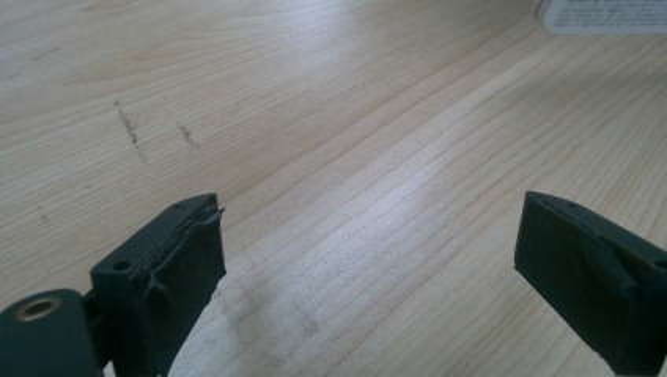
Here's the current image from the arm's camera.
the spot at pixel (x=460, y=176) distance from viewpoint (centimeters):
15.2
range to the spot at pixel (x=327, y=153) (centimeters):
15.5
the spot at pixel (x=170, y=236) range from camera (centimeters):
7.2
